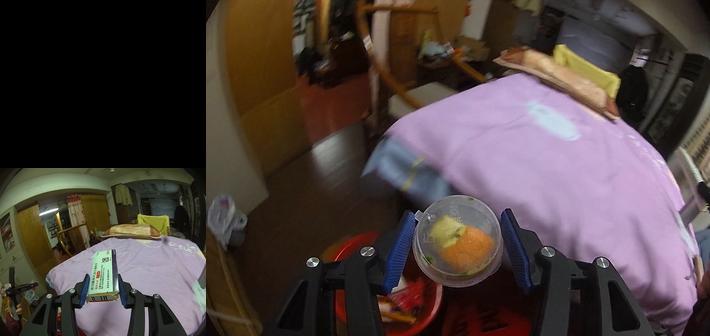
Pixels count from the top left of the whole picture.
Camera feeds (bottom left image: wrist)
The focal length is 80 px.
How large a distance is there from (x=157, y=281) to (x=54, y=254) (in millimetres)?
4407

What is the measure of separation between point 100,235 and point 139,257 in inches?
80.56

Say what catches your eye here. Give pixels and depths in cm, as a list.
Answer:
- medicine box [104,271]: 11.5 cm

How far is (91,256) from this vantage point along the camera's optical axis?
52.6 cm

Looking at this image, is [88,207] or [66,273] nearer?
[66,273]

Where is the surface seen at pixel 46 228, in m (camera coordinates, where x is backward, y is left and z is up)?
(-3.883, 3.667, 1.748)

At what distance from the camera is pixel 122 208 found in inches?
84.89

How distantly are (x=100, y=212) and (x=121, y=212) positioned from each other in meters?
0.684

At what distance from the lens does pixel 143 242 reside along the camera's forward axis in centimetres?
59.4

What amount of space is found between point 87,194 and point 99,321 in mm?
2585

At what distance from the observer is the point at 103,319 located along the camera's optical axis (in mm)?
171

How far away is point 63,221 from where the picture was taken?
3.416 metres

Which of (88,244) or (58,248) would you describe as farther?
(58,248)

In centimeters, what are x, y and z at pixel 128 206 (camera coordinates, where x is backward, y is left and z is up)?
(-207.8, -77.8, 159.7)

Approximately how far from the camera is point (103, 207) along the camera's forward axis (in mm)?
2281

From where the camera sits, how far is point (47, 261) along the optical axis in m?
1.460

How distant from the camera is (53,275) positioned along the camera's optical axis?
0.376 meters

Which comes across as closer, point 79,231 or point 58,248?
point 79,231
